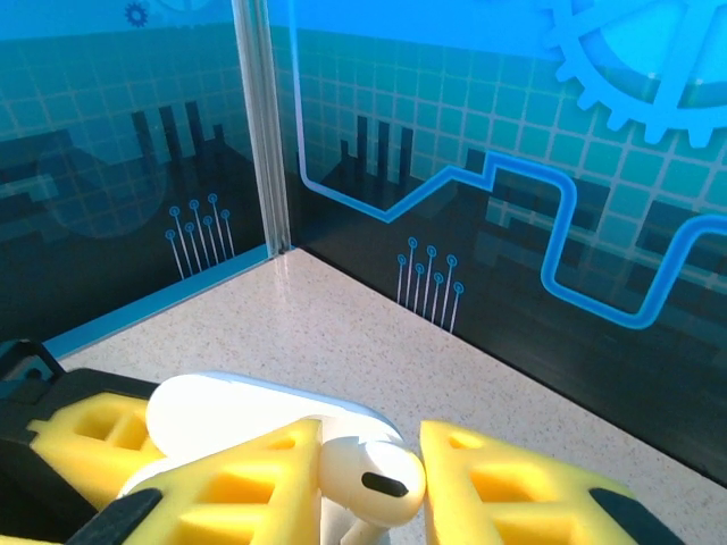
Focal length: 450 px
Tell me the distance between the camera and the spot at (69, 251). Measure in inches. approx. 26.5 inches
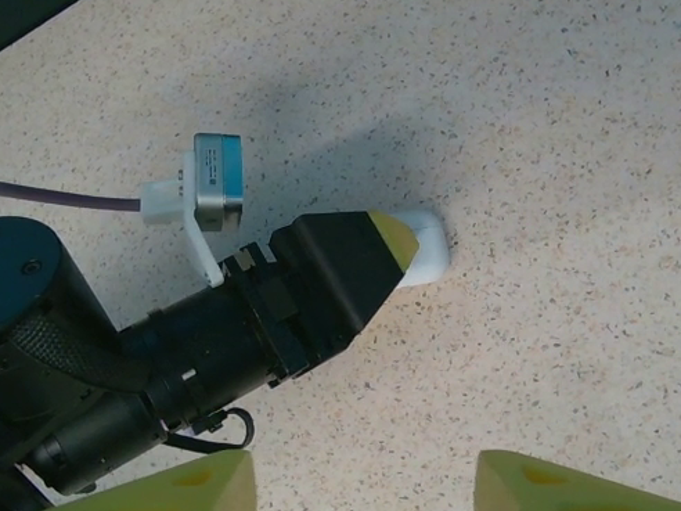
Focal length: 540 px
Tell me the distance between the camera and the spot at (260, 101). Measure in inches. approx. 16.1 inches
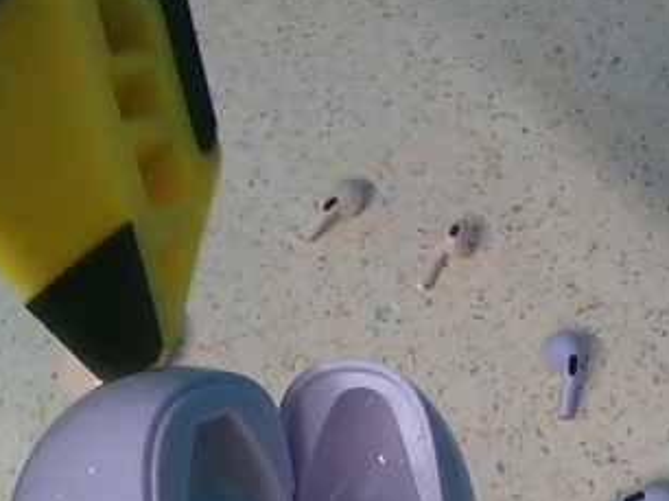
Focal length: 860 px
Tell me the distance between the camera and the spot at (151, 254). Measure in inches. approx. 5.2 inches
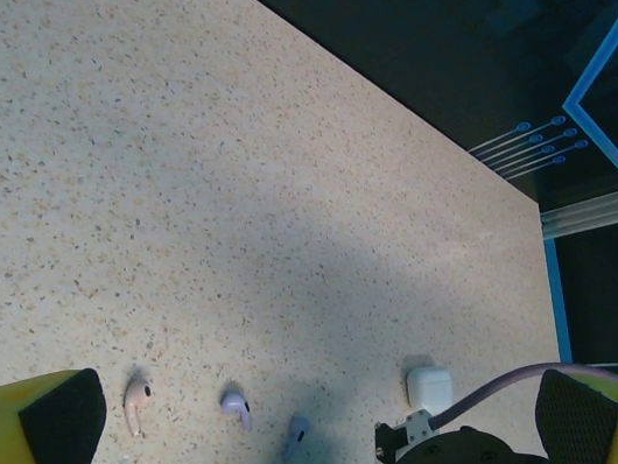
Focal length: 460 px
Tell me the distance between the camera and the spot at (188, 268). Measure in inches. approx. 13.0 inches
